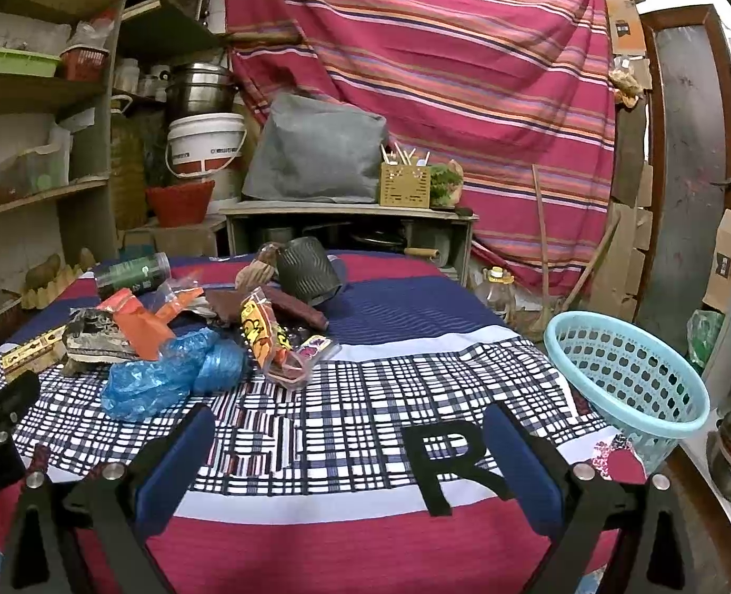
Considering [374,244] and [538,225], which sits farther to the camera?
[538,225]

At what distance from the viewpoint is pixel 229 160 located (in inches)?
39.16

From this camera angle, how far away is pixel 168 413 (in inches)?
8.15

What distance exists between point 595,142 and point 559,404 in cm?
163.0

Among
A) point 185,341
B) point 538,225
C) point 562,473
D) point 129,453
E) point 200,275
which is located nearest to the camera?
point 562,473

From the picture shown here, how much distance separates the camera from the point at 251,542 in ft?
0.410

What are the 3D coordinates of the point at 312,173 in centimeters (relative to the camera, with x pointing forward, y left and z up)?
(94.5, 16.0, 38.4)

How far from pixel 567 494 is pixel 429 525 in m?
0.116

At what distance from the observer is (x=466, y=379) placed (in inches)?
10.47

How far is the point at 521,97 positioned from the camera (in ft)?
3.686

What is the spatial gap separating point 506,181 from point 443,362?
1287 mm

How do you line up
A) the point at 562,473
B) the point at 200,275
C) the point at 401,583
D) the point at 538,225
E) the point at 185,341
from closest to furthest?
the point at 562,473, the point at 401,583, the point at 185,341, the point at 200,275, the point at 538,225

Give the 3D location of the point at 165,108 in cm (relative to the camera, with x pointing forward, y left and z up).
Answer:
(89.3, 73.2, 71.9)

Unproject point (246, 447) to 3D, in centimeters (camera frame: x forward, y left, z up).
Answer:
(19.1, 7.9, -10.1)

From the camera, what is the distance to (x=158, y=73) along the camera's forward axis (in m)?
0.887

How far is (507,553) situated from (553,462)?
0.108 m

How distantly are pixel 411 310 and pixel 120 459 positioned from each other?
34.3cm

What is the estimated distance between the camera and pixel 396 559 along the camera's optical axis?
0.403 ft

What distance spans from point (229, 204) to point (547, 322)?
1.445m

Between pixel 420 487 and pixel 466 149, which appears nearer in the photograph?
pixel 420 487

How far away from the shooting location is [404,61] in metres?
1.046

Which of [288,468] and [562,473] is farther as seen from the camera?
[288,468]

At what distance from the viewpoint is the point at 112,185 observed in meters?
0.690
